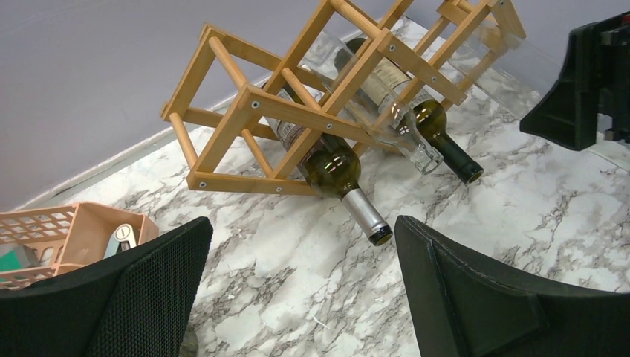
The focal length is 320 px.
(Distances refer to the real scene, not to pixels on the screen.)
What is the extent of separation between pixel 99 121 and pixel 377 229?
468mm

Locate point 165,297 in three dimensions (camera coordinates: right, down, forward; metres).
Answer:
(-0.049, 0.037, 0.103)

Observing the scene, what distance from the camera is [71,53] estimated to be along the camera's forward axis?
1.409ft

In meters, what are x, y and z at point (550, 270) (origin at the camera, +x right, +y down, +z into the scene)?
(0.306, 0.116, 0.419)

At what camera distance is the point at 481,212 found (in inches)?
18.48

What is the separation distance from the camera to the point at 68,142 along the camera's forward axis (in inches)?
19.85

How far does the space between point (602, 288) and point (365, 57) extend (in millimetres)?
415

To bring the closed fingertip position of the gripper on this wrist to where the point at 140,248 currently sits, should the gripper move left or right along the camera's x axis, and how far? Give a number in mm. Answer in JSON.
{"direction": "left", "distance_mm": 50}

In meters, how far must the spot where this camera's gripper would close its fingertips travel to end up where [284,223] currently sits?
0.331

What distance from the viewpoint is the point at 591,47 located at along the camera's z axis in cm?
24.2

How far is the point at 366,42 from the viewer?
0.357 metres

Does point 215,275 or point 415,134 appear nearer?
point 415,134

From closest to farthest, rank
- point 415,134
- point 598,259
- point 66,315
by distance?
point 66,315 → point 415,134 → point 598,259

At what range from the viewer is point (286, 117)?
31.8 centimetres

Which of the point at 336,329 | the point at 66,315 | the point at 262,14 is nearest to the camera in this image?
the point at 66,315

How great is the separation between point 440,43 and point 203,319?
0.684 metres

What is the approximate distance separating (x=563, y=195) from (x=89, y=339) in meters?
0.586

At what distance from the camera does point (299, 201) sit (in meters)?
0.494

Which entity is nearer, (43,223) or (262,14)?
(43,223)

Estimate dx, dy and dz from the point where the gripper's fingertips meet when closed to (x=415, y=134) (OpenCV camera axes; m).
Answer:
(0.117, -0.072, 0.211)

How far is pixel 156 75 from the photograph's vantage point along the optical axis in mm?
520

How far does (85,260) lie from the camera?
398 mm

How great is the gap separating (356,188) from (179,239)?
0.978 ft

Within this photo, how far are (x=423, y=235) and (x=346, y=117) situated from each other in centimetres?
34.7

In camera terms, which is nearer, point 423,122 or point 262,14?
point 423,122

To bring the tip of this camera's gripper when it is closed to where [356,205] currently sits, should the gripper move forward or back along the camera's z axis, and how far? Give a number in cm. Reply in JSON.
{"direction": "forward", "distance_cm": 23.4}

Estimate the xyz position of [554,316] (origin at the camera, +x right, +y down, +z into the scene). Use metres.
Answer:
(0.039, 0.022, 0.053)
